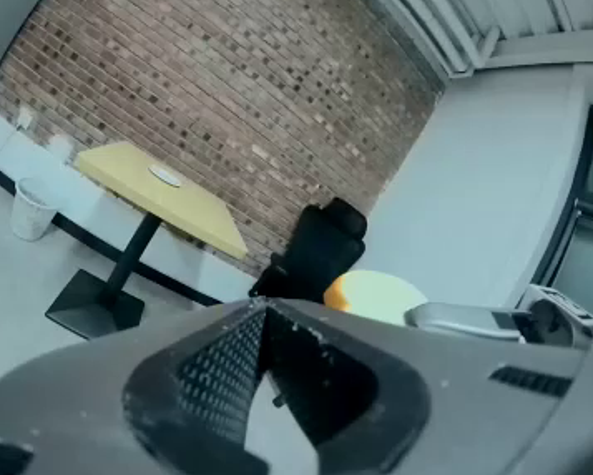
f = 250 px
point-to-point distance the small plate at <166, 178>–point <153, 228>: 222 millimetres.
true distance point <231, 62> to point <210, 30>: 238 millimetres.
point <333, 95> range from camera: 1527 millimetres.
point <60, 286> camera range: 945 millimetres.
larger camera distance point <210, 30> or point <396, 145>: Point <396, 145>.
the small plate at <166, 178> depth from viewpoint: 949 millimetres.
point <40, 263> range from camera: 923 millimetres.
